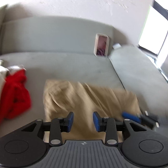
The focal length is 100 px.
The red garment at (16, 95) appears at a camera distance of 20 centimetres.
By my estimate, the tan garment at (88, 99) is 21 centimetres from the camera.
Looking through the camera, the grey sofa seat at (59, 67) is about 44 centimetres away.
Looking through the camera, the surface at (30, 112) is about 23 centimetres away.
